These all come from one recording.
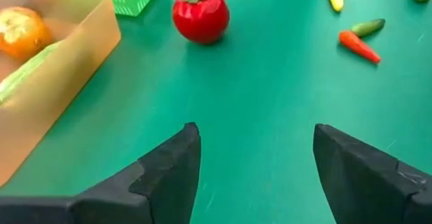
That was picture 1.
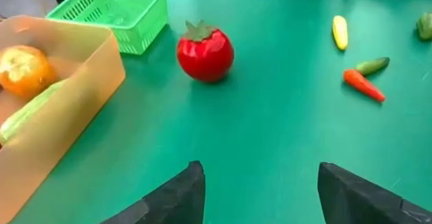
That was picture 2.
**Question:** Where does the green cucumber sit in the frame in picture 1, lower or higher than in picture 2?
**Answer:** Higher

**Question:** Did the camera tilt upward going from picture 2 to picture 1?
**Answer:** No

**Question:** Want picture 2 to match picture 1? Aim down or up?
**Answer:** Down

